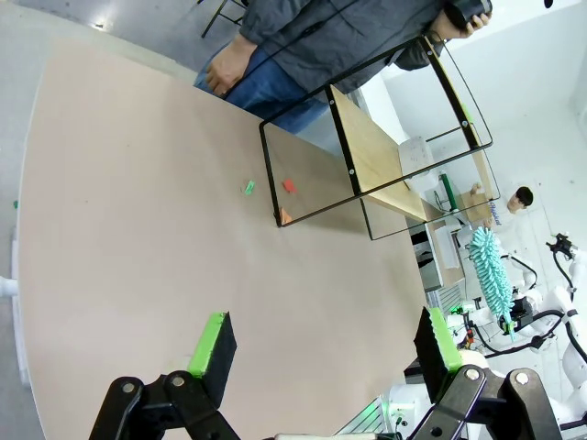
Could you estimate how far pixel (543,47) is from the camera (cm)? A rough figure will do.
201 cm
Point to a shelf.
(377,151)
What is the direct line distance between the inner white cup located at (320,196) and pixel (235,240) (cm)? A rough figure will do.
inner white cup not found
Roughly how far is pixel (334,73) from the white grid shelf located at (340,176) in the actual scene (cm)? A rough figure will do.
can't see any white grid shelf
